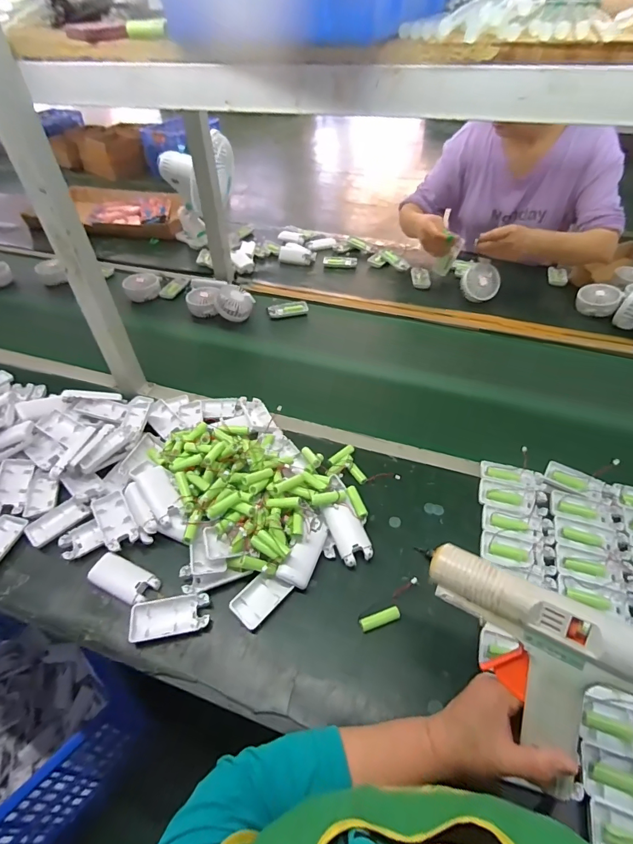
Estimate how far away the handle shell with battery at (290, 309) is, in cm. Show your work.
Endpoints: (267, 312), (308, 307)
Physical span ≈ 10.3 cm
Apparent span = √((308 − 267)² + (312 − 307)²) = 41 px
Focal length ≈ 420 px
Distance = focal length × physical span / apparent span = 420 × 10.3 / 41 = 105.5 cm
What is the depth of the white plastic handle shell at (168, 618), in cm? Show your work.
Endpoints: (129, 628), (209, 614)
Physical span ≈ 10.2 cm
Apparent span = √((209 − 129)² + (628 − 614)²) = 81 px
Distance = focal length × physical span / apparent span = 420 × 10.2 / 81 = 52.9 cm
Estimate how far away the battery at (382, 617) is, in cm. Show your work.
Endpoints: (360, 627), (399, 611)
Physical span ≈ 5.3 cm
Apparent span = √((399 − 360)² + (627 − 611)²) = 42 px
Distance = focal length × physical span / apparent span = 420 × 5.3 / 42 = 53.0 cm
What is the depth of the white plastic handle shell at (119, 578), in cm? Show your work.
Endpoints: (99, 558), (157, 591)
Physical span ≈ 8.8 cm
Apparent span = √((157 − 99)² + (591 − 558)²) = 67 px
Distance = focal length × physical span / apparent span = 420 × 8.8 / 67 = 55.2 cm
